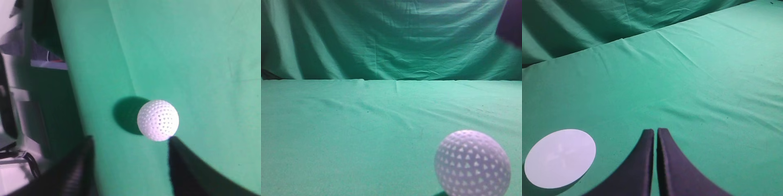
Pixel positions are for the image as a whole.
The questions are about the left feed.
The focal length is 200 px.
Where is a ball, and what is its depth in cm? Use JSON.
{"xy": [158, 120], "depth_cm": 18.5}
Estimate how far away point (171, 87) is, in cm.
22.1
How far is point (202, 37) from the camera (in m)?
0.231
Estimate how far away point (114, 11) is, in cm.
24.3
